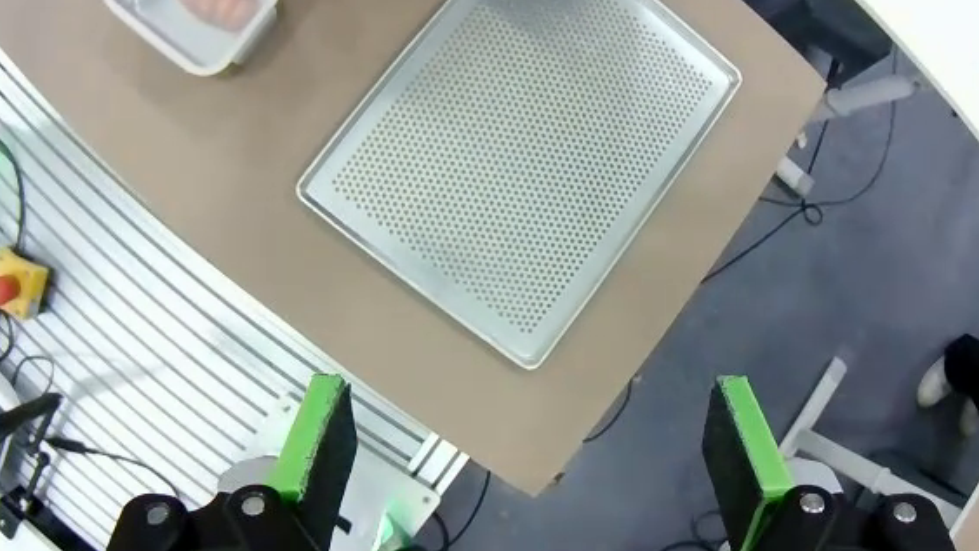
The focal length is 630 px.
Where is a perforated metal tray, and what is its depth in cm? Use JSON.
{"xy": [501, 165], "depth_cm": 64.3}
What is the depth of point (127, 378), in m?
0.697
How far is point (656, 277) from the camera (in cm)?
66.9
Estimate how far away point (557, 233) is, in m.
0.650
